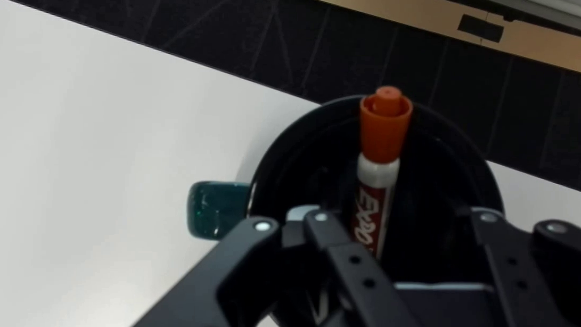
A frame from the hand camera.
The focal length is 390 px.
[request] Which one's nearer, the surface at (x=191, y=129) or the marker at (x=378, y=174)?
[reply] The marker at (x=378, y=174).
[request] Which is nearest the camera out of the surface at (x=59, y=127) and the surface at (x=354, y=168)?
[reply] The surface at (x=354, y=168).
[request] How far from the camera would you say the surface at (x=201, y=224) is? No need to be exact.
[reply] About 7in.
